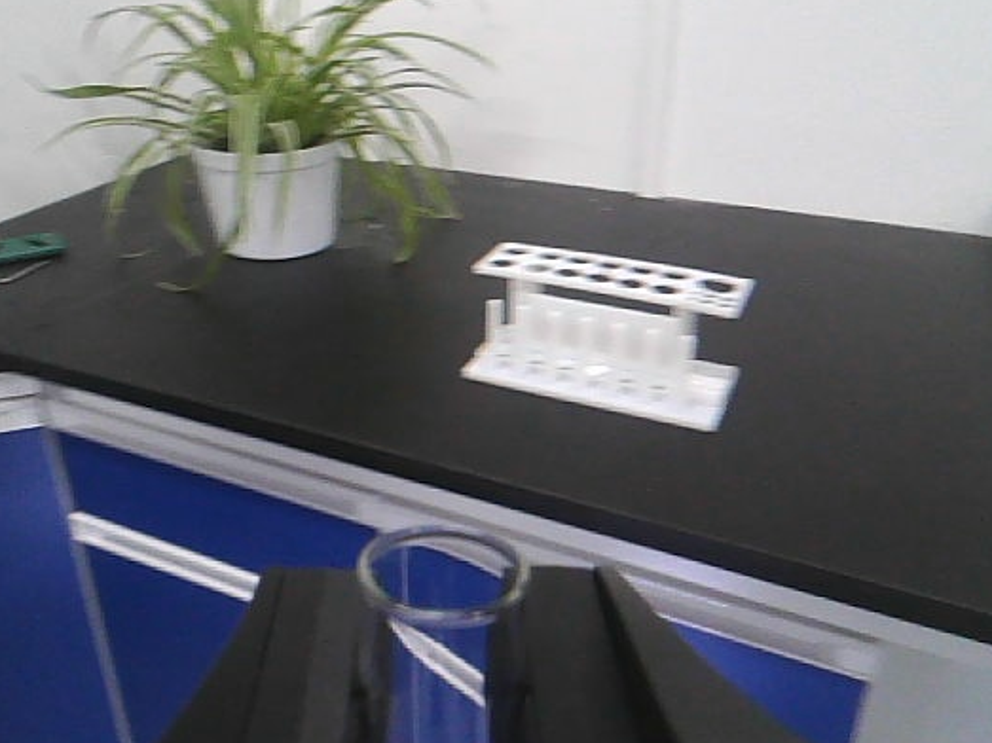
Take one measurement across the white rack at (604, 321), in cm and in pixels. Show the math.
Actual size ≈ 13.1 cm
Edges: (590, 404), (616, 258)
Apparent size = √((616 − 590)² + (404 − 258)²) = 148 px
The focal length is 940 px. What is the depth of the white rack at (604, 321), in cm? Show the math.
Distance = focal length × actual size / apparent size = 940 × 13.1 / 148 = 83.2 cm
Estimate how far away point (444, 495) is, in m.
0.728
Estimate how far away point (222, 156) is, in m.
1.019
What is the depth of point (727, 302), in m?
0.745
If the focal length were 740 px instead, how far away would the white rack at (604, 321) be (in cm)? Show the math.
Distance = focal length × actual size / apparent size = 740 × 13.1 / 148 = 65.5 cm
